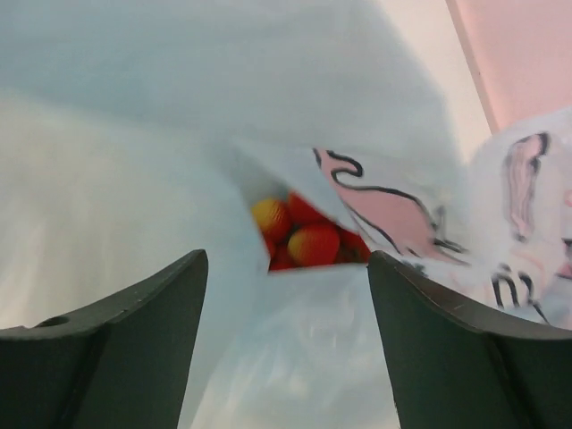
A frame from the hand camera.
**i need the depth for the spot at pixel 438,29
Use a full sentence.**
The range from the camera to the spot at pixel 438,29 is 40.4cm.

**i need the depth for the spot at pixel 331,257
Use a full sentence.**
The range from the camera to the spot at pixel 331,257 is 27.8cm.

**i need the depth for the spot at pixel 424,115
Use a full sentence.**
The range from the camera to the spot at pixel 424,115 is 39.6cm.

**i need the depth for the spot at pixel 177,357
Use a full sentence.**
The range from the camera to the spot at pixel 177,357 is 11.3cm.

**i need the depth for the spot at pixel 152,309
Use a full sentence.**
The range from the camera to the spot at pixel 152,309 is 9.3cm.

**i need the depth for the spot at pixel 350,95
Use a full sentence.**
The range from the camera to the spot at pixel 350,95 is 36.0cm.

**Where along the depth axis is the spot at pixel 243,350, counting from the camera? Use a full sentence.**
The distance between the lens and the spot at pixel 243,350 is 31.4cm.

